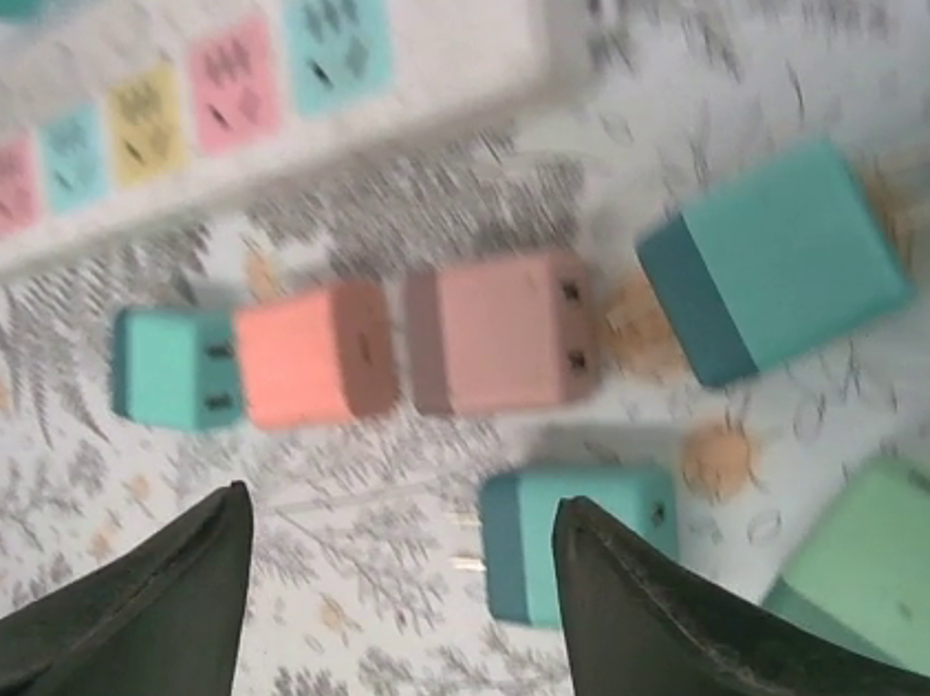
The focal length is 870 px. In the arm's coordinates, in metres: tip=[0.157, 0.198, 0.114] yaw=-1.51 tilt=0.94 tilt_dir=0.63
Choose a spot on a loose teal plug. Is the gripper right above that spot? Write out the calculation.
Loose teal plug: at (536, 553)
Where the gripper would land: (637, 437)
Offset right in the image ≈ -0.015 m
Offset up in the image ≈ -0.028 m
Image right, in the arm's axes = (cos(yaw), sin(yaw)) = (cos(-1.51), sin(-1.51)) = (0.061, -0.998)
Image up, in the arm's axes = (-sin(yaw), cos(yaw)) = (0.998, 0.061)
Move = offset right × image right + offset up × image up = -0.015 × (0.061, -0.998) + (-0.028) × (0.998, 0.061) = (-0.029, 0.013) m
New position = tip + move = (0.157, 0.198) + (-0.029, 0.013) = (0.128, 0.211) m
Length of the move = √((-0.029)² + 0.013²) = 0.032 m
Lined up (within 0.02 m)? 0.032 ≥ 0.02, so no
